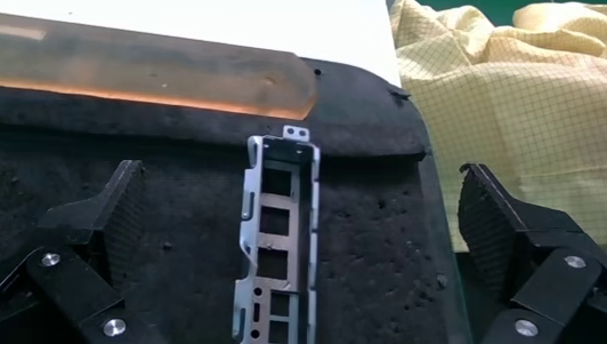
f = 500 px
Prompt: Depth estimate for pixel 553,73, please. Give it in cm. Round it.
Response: 35 cm

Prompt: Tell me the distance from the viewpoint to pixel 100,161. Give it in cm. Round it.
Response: 23 cm

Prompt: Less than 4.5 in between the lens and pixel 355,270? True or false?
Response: false

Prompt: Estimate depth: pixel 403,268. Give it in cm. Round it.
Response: 25 cm

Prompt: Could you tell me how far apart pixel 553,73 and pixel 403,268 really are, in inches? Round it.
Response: 8 in

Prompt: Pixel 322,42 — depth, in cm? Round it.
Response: 34 cm

